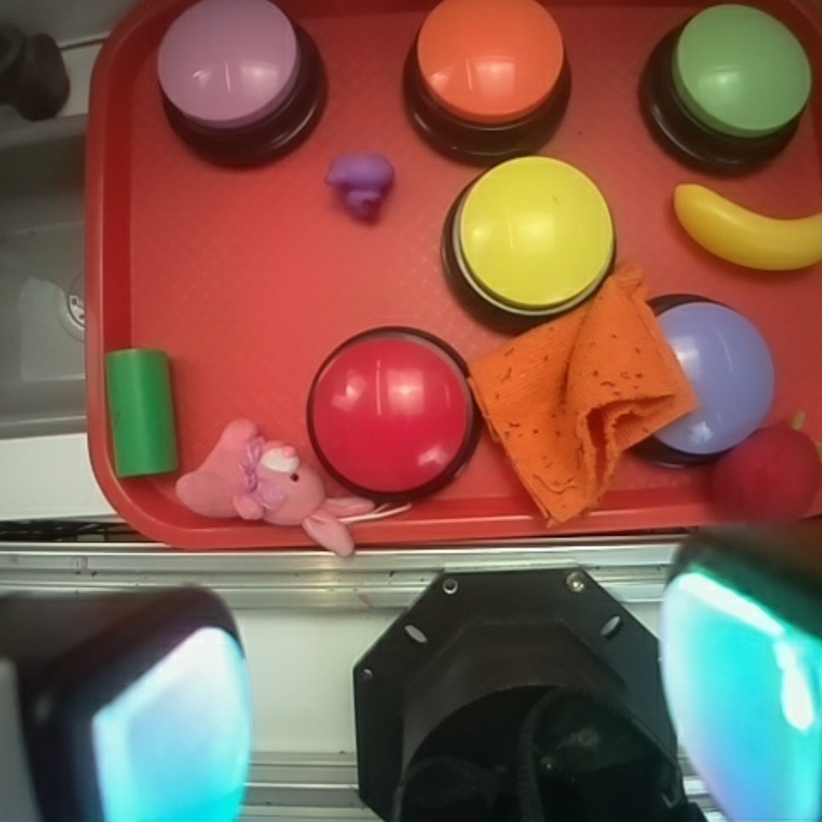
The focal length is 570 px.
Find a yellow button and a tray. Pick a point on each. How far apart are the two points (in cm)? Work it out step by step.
Yellow button: at (538, 233), depth ≈ 26.1 cm
Tray: at (250, 291), depth ≈ 29.3 cm
Difference across the image ≈ 14.7 cm
Depth difference = 29.3 - 26.1 = 3.2 cm
Straight-line distance = √(difference across the image² + depth difference²) = √(14.7² + 3.2²) = 15.0 cm
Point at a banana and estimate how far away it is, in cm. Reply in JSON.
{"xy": [757, 232], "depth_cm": 27.6}
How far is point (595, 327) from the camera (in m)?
0.25
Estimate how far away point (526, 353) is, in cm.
27.3
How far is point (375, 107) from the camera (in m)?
0.30
